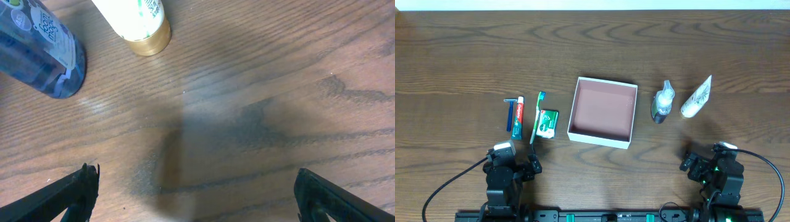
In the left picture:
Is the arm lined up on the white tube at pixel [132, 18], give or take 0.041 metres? no
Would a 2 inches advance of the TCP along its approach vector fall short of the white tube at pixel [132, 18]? yes
